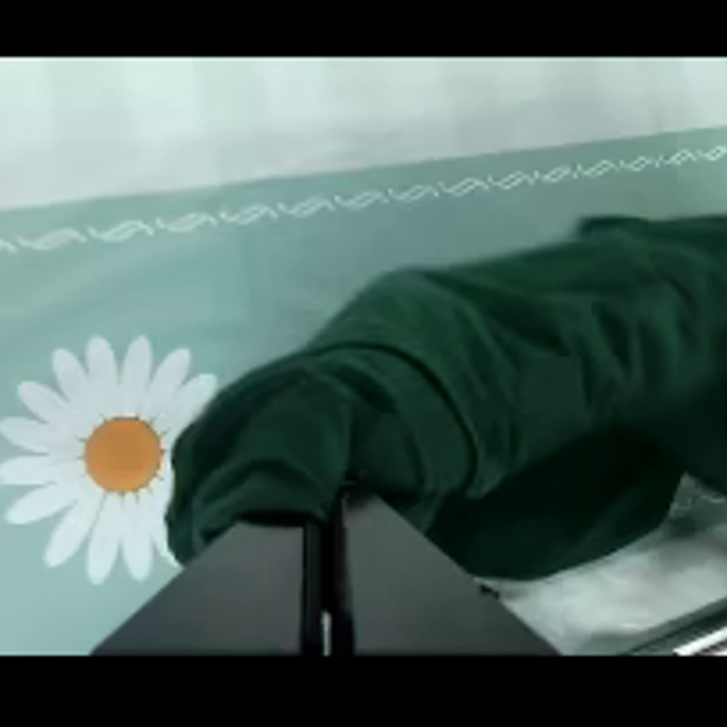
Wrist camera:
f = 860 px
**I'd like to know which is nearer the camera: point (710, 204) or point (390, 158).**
Point (390, 158).

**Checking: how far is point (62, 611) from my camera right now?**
Roughly 40.1 cm.

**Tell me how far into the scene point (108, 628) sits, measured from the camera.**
Roughly 41.0 cm.

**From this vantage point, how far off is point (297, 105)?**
Roughly 48.7 cm.

